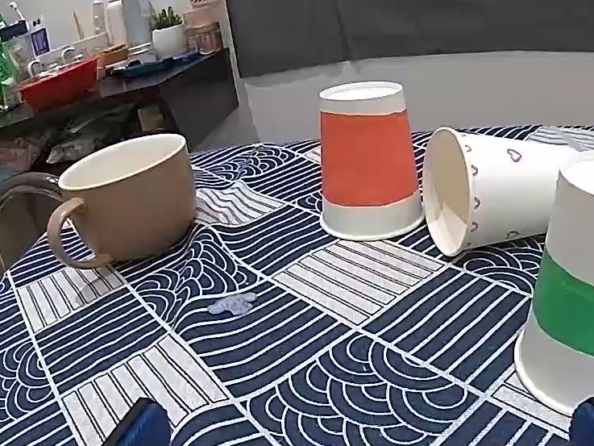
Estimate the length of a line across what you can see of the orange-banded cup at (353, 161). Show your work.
Physical span ≈ 5.9 cm
Opposite edges: (321, 162), (414, 160)
Span in the image = √((414 − 321)² + (162 − 160)²) = 93 px
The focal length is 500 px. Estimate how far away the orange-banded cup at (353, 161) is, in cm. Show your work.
Depth = focal length × physical span ÷ span in the image = 500 × 5.9 ÷ 93 = 31.7 cm
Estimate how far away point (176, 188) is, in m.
0.32
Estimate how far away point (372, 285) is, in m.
0.28
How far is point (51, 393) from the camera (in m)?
0.22
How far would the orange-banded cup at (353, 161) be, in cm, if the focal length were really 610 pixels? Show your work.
Depth = focal length × physical span ÷ span in the image = 610 × 5.9 ÷ 93 = 38.7 cm
